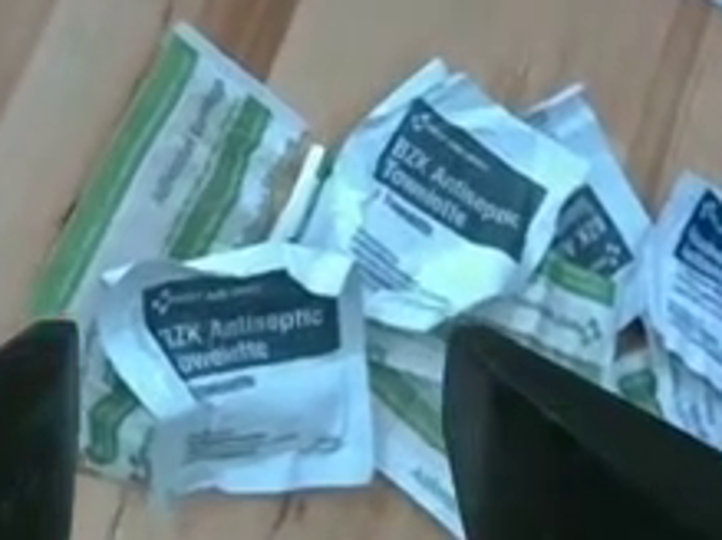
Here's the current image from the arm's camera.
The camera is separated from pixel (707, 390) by 0.257 metres.
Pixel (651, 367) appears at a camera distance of 0.249 metres.
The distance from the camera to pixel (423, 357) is 0.219 metres.
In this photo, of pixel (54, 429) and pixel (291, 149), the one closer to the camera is pixel (54, 429).
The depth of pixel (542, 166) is 0.234 metres.
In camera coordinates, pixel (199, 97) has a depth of 0.200 metres.
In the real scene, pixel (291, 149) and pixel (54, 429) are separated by 0.128 metres, point to point.
